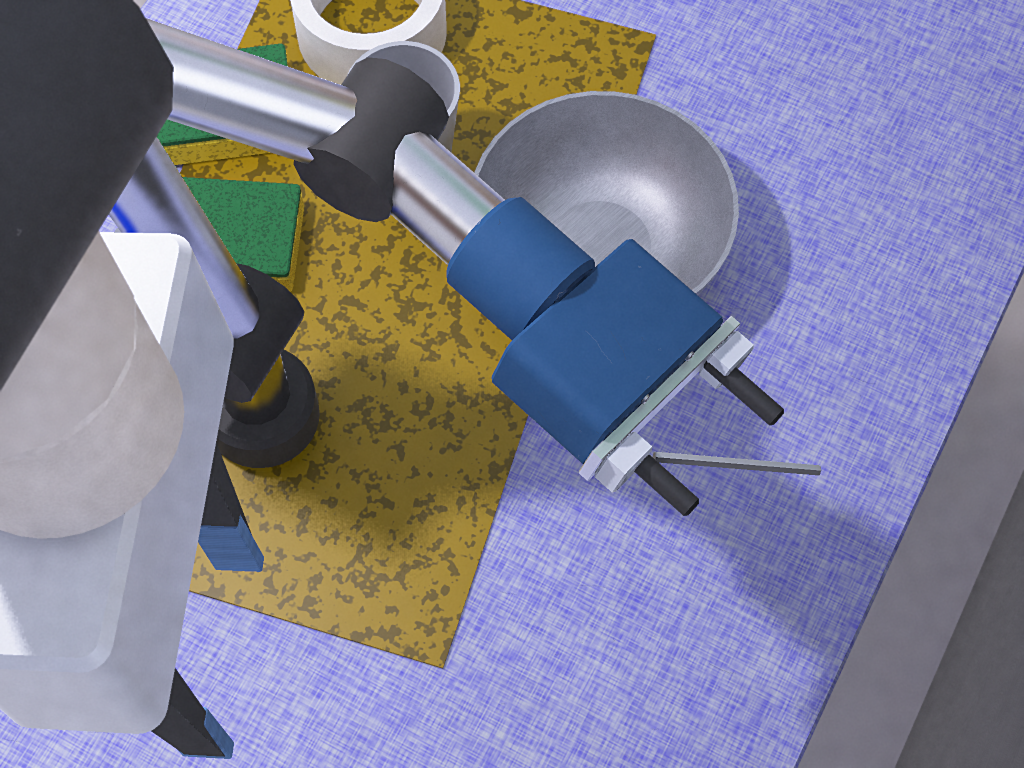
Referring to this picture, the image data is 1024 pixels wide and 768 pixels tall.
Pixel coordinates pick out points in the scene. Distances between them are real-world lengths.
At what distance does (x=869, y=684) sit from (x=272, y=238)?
99.2 centimetres

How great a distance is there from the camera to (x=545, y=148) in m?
1.098

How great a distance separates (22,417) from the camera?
15.46 inches

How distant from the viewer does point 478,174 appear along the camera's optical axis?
1.055 m

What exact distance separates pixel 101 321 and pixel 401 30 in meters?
0.744

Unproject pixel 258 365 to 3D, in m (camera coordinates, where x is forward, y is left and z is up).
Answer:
(0.924, 0.135, 0.010)

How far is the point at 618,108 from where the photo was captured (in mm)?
1089

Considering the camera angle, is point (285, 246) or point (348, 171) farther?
point (285, 246)

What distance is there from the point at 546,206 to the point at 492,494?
0.197 metres

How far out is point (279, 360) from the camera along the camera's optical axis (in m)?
0.969

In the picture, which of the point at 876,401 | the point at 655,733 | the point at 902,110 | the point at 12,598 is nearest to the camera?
the point at 12,598

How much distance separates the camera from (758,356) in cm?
106.7

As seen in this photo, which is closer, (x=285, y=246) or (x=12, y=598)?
(x=12, y=598)

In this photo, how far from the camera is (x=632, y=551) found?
1.013 metres

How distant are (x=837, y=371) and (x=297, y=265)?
342mm

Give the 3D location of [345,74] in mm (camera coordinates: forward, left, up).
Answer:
(1131, 108, 202)

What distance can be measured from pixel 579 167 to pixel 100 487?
71.1 centimetres

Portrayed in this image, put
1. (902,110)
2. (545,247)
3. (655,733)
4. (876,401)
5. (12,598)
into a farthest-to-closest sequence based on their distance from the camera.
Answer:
1. (902,110)
2. (876,401)
3. (655,733)
4. (545,247)
5. (12,598)

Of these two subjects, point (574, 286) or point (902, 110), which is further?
point (902, 110)

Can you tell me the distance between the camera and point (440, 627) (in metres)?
0.990

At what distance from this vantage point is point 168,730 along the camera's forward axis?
0.560 m

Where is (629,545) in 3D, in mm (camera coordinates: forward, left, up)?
(1015, -69, -94)

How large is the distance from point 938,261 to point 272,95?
499mm
